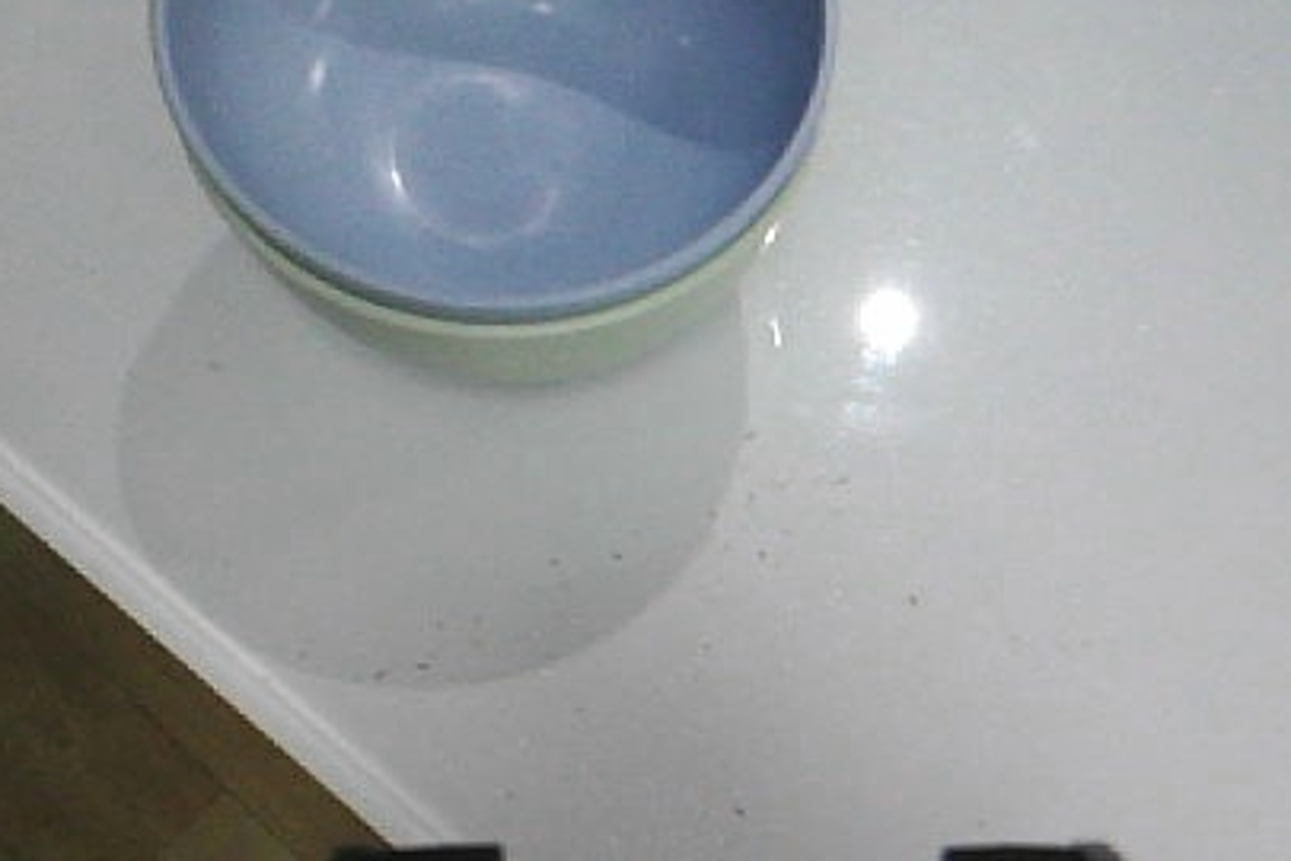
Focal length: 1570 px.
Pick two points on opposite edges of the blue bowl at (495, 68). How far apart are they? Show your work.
Real size ≈ 13.2 cm
Edges: (157, 68), (827, 68)
Apparent size = 827 - 157 = 670 px
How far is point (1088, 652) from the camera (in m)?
0.343
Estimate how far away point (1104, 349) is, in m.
0.375
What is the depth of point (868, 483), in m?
0.357
